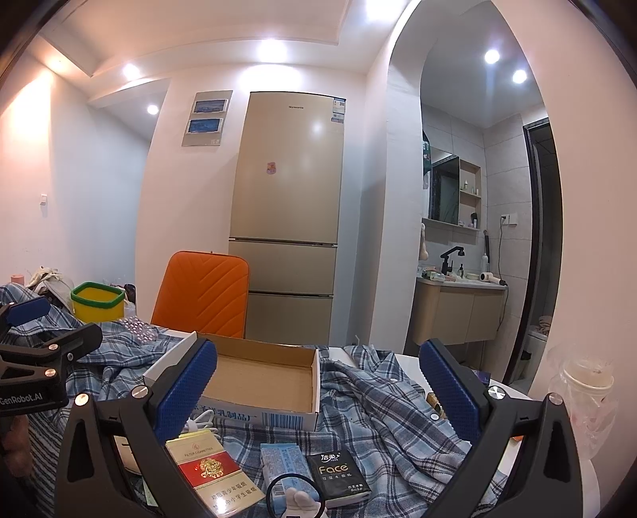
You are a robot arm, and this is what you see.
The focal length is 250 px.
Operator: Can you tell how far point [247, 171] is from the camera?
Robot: about 3.5 ft
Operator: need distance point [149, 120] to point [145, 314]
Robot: about 8.1 ft
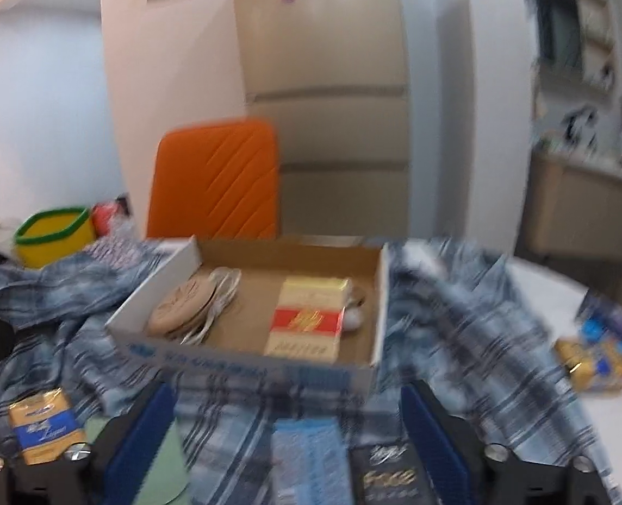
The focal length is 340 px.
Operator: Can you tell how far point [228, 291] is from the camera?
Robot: about 1.1 ft
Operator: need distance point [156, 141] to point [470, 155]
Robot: about 4.9 ft
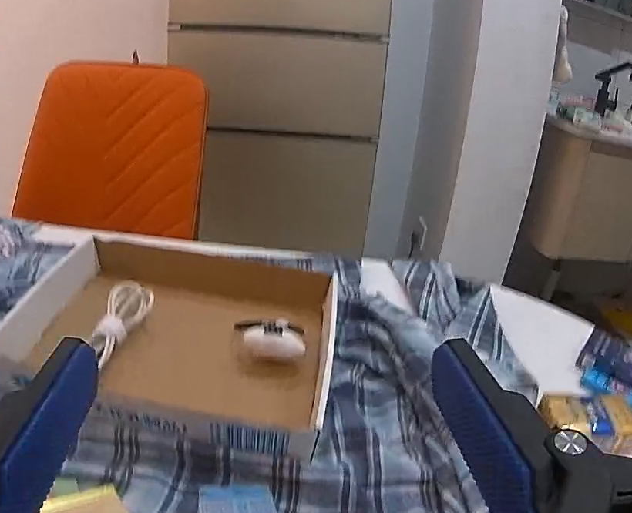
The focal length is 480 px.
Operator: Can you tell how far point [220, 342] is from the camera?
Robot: about 1.3 ft
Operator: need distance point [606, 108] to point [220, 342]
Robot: about 5.8 ft
